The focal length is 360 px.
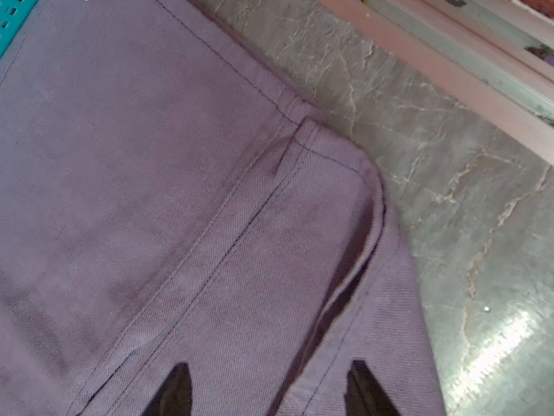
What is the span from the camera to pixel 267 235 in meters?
0.216

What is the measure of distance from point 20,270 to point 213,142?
0.172 metres

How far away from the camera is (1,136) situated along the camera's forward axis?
26.4 centimetres

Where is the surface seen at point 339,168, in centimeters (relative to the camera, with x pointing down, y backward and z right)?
(-2.2, -20.5, 3.5)

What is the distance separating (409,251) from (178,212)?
0.454 feet

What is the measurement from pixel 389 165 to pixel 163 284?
15.4 cm

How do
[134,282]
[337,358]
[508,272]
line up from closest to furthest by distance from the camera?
[508,272]
[337,358]
[134,282]

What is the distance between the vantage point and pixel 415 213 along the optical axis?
0.197 meters

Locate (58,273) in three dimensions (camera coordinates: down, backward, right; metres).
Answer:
(0.042, -0.253, -0.154)

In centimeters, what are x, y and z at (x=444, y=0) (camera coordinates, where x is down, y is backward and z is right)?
(-12.9, -23.5, 11.0)

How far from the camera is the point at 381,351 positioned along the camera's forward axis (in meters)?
0.203

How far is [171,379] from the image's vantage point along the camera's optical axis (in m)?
0.090

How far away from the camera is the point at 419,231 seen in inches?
7.74

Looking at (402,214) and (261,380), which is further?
(261,380)

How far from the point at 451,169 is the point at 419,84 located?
1.79 inches

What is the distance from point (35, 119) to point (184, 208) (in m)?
0.135

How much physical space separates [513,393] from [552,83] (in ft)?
0.496

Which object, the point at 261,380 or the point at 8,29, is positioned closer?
the point at 261,380

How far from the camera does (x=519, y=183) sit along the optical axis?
18.5 cm

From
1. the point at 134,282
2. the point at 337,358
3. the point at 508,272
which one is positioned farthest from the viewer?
the point at 134,282

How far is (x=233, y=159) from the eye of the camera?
0.220m

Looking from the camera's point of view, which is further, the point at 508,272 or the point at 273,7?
the point at 273,7

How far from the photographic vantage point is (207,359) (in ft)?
0.747
